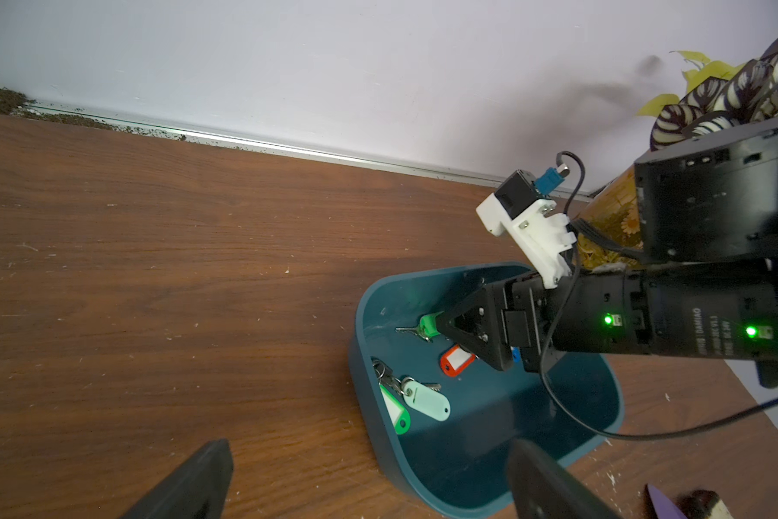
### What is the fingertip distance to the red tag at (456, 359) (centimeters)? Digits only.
22.5

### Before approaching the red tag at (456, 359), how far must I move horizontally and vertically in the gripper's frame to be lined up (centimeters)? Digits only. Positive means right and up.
(9.5, -11.4)

